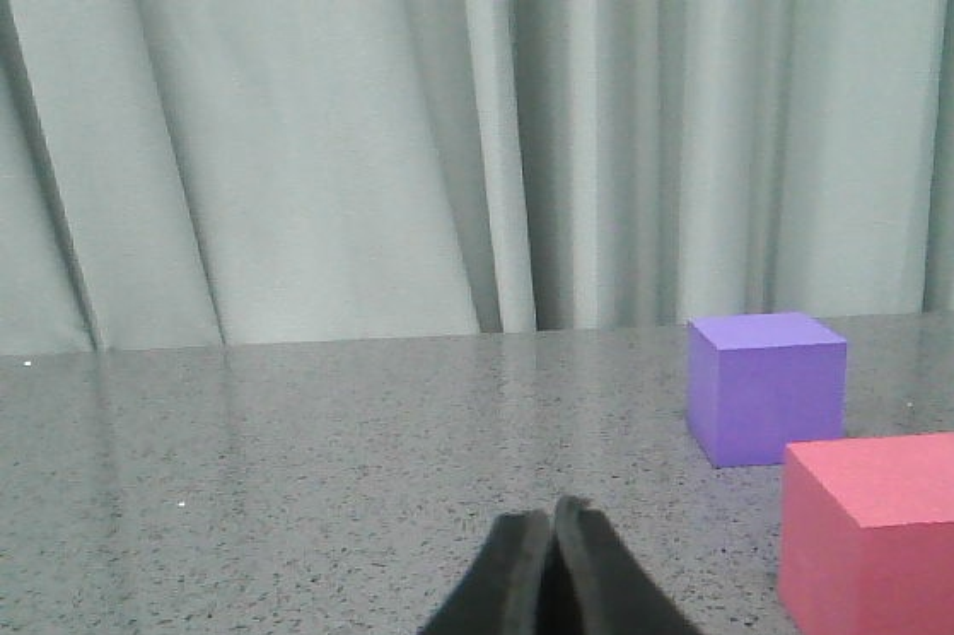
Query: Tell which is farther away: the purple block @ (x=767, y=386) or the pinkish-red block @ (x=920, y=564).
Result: The purple block is further away.
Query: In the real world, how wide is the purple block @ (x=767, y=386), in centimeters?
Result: 8.2 centimeters wide.
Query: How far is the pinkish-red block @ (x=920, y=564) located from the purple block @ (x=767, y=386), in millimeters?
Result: Just about 167 millimeters.
